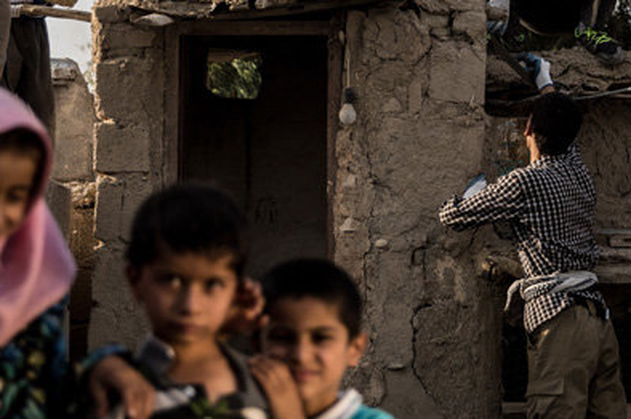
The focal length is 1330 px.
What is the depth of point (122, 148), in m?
6.24
